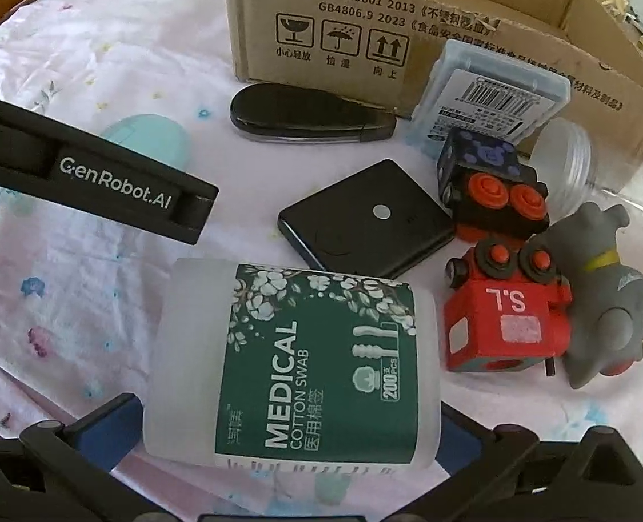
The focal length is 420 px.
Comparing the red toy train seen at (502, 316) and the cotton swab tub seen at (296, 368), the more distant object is the red toy train.
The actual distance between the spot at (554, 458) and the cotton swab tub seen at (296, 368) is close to 0.070 metres.
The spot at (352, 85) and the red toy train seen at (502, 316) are 0.149 metres apart.
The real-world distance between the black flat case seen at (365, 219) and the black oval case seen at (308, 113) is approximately 0.071 metres.
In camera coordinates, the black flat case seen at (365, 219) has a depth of 0.183 metres.
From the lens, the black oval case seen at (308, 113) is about 0.213 metres away.
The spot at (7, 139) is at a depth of 0.075 metres.
